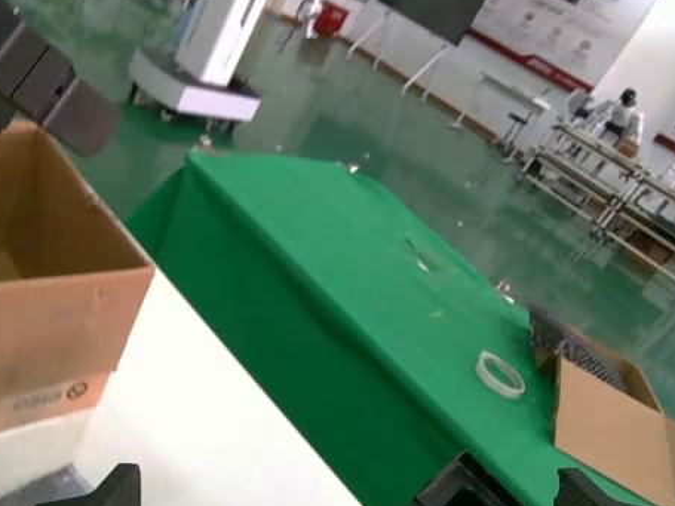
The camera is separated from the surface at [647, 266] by 5.96 metres.
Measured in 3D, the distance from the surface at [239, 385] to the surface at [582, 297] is 3.97 metres.
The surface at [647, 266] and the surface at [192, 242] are 5.90 metres apart.
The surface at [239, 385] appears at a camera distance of 0.65 metres.
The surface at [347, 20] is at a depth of 7.50 metres.
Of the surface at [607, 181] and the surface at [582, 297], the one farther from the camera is the surface at [607, 181].
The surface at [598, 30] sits 6.72 metres from the camera.
